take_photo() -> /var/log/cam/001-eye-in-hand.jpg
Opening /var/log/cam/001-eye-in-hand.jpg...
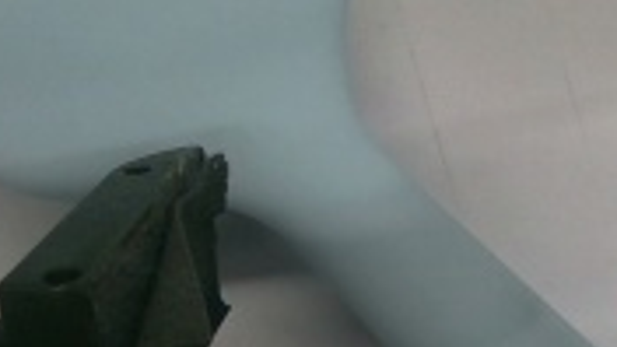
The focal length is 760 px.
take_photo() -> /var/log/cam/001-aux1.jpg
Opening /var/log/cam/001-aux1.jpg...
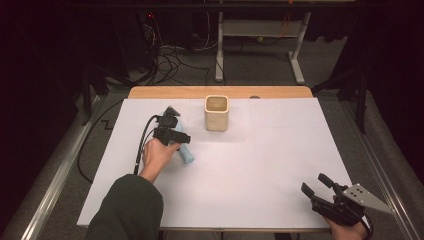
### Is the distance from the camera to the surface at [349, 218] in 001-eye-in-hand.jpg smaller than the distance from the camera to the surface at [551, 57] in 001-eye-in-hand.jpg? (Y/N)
Y.

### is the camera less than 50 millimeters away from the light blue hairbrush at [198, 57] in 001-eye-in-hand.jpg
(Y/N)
N.

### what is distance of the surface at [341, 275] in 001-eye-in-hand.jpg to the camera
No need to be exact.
117 millimeters.

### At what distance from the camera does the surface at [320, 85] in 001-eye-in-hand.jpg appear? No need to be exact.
117 millimeters.

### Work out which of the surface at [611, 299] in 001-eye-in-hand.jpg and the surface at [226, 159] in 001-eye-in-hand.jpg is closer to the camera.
The surface at [226, 159] in 001-eye-in-hand.jpg.

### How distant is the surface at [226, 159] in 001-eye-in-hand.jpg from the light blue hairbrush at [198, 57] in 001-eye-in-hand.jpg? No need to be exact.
15 millimeters.

